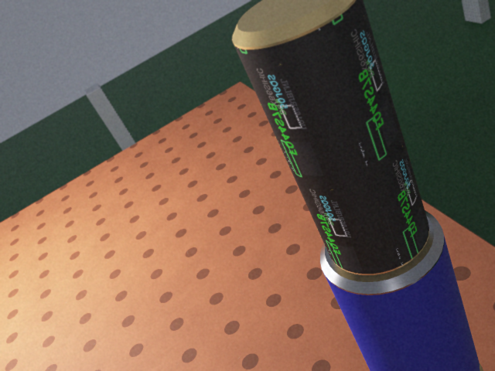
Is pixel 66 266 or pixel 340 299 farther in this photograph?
pixel 66 266

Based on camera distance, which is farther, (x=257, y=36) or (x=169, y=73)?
(x=169, y=73)

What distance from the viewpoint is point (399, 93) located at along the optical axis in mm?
2274

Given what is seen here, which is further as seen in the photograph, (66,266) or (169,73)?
(169,73)

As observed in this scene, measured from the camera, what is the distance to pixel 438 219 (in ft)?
1.995

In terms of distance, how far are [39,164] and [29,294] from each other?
109.45 inches

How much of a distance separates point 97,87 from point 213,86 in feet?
3.208

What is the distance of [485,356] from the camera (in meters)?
0.459

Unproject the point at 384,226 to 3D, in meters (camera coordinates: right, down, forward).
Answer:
(0.062, 0.019, 0.235)

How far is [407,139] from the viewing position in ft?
6.527

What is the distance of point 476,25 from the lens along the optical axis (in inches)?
97.37

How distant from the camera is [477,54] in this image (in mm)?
2266

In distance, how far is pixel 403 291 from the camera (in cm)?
25.1

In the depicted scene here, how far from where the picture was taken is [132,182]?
39.63 inches

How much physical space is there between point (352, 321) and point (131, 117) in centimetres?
325.2

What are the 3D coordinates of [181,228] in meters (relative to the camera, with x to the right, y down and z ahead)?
(-0.103, 0.067, 0.814)
